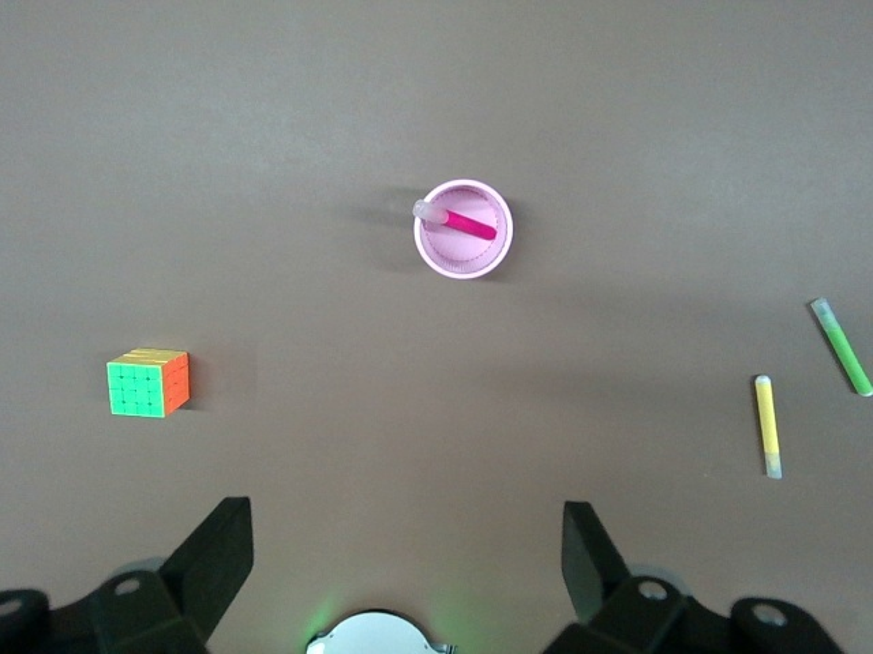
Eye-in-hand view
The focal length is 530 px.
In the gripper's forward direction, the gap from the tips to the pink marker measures 0.319 m.
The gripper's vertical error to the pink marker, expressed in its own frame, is 0.142 m up.
